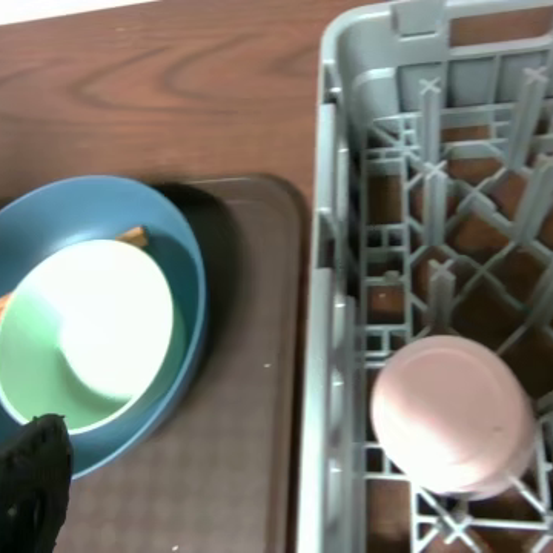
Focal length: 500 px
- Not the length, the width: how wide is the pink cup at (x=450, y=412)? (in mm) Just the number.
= 63
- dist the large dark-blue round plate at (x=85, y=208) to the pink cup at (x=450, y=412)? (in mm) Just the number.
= 292
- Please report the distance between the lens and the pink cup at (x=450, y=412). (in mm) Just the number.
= 190
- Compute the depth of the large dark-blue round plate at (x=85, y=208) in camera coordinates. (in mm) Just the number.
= 360
